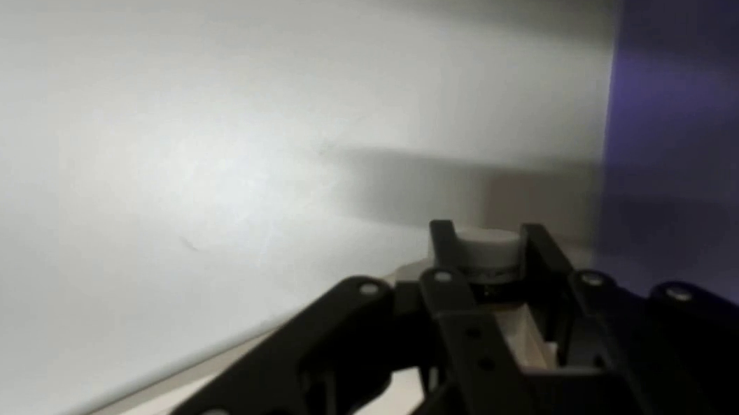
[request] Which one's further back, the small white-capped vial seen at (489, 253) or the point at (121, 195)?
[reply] point at (121, 195)
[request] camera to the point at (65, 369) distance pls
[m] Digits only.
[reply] 0.240
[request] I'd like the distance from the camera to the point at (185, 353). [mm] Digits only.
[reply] 235
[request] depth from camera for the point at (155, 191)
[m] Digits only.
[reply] 0.220
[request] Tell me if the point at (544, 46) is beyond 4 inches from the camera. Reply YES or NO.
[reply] YES
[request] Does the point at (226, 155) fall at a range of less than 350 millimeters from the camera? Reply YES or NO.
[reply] YES
